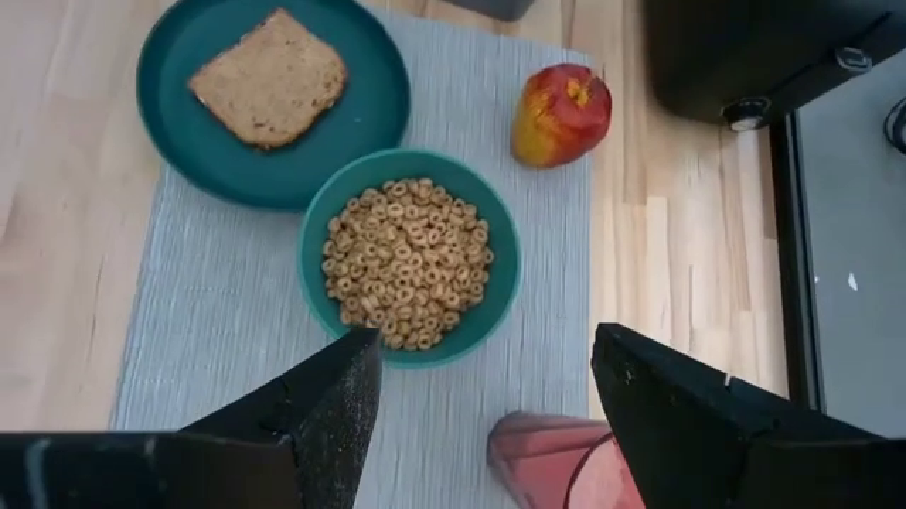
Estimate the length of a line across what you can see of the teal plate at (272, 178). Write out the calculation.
Actual span: about 19.7 cm
Opposite edges: (139, 105), (409, 105)
Span in the image = 409 - 139 = 270 px
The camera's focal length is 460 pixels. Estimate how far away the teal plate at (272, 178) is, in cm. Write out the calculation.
Depth = focal length * actual span / span in the image = 460 * 19.7 / 270 = 33.6 cm
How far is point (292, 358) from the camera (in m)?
0.34
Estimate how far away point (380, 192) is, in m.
0.35
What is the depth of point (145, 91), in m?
0.33
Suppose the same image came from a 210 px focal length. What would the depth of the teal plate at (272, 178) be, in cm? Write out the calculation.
Depth = focal length * actual span / span in the image = 210 * 19.7 / 270 = 15.3 cm
